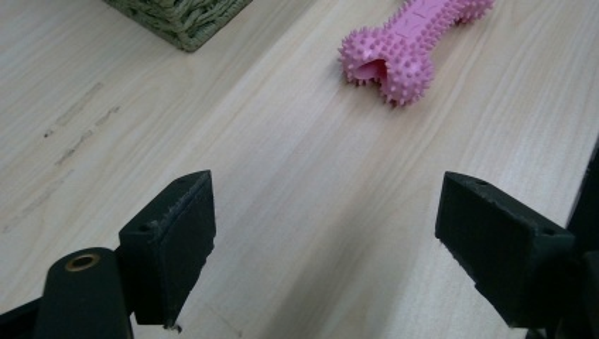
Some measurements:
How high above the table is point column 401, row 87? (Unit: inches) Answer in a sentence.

Measured up from the table, point column 401, row 87 is at 0.9 inches.

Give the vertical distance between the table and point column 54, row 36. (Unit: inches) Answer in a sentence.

Point column 54, row 36 is 0.0 inches above the table.

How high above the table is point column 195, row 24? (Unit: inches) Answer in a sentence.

Relative to the table, the height of point column 195, row 24 is 0.7 inches.

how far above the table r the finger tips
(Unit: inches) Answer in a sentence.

To bring its tips level with the table, the hand must descend 2.3 inches.

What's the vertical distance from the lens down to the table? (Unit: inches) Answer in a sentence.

The lens's height over the table is 6.5 inches.

